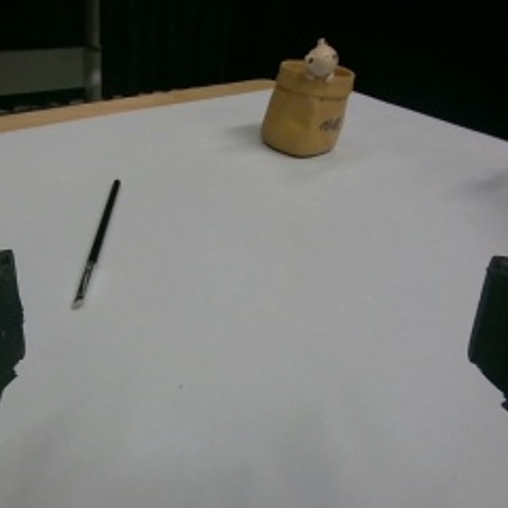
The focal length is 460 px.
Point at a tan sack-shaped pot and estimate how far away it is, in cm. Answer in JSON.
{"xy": [307, 104], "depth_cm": 42.6}
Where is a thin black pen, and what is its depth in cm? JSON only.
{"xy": [115, 189], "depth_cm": 34.7}
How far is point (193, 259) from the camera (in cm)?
28.9
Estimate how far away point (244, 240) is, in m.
0.31
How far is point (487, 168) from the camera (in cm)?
49.0
